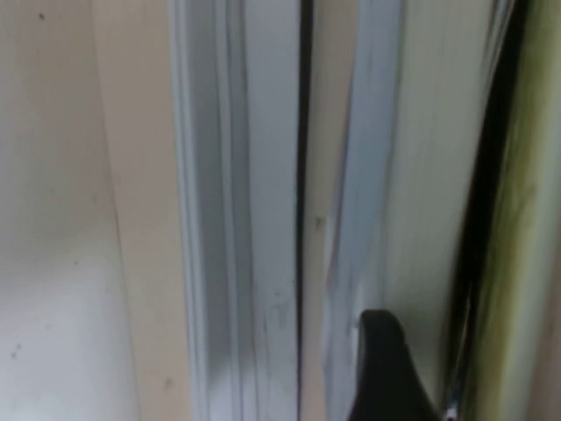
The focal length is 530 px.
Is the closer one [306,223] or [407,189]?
[407,189]

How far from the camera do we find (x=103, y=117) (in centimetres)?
17.1

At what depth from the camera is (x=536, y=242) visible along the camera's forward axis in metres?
0.115

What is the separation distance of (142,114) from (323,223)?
0.067m

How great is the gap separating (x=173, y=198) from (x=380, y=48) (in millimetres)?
82

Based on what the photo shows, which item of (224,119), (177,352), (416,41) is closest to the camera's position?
(416,41)

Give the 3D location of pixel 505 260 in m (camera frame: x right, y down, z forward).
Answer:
(0.052, 0.010, 0.121)

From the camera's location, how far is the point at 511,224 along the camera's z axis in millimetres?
118

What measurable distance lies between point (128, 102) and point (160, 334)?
0.266 feet

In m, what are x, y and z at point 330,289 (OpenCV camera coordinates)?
(0.016, 0.021, 0.155)

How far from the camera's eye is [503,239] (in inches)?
4.79

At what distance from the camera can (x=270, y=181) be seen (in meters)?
0.155

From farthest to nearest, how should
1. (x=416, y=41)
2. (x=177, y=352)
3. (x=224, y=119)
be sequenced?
(x=177, y=352), (x=224, y=119), (x=416, y=41)

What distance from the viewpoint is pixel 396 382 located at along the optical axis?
83mm

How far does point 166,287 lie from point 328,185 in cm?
7.0

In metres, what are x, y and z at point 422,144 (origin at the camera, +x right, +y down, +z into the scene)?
(0.034, -0.017, 0.123)

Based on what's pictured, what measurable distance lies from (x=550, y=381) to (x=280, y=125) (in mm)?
94

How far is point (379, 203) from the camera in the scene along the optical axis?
132 millimetres

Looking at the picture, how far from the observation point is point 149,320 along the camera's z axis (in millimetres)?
189

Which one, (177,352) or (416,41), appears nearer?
(416,41)

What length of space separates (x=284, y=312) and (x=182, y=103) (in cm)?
7.0

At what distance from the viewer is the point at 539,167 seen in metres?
0.110
